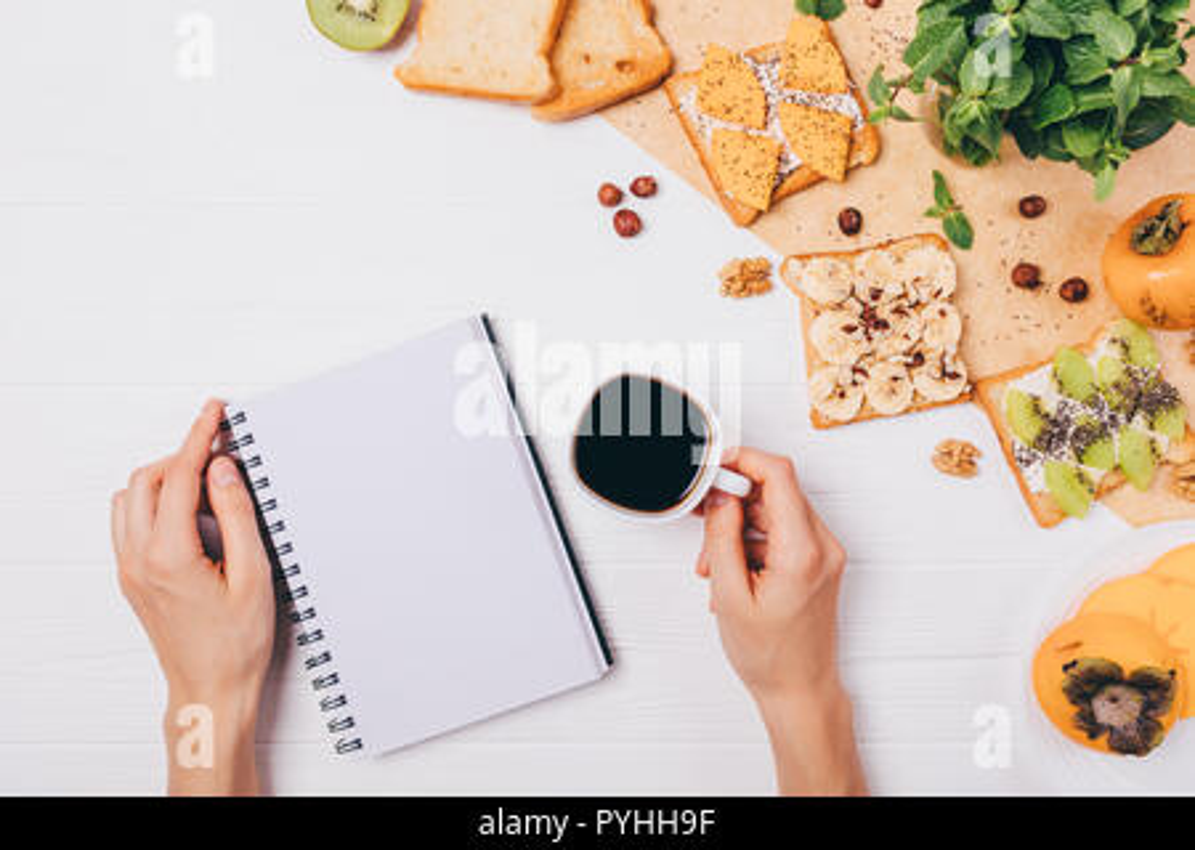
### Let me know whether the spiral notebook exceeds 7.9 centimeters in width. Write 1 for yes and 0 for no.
1

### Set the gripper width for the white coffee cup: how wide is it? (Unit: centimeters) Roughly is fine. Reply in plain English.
For the white coffee cup, the width is 9 centimeters.

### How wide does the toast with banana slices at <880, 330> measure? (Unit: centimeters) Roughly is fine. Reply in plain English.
The real width of the toast with banana slices at <880, 330> is roughly 10 centimeters.

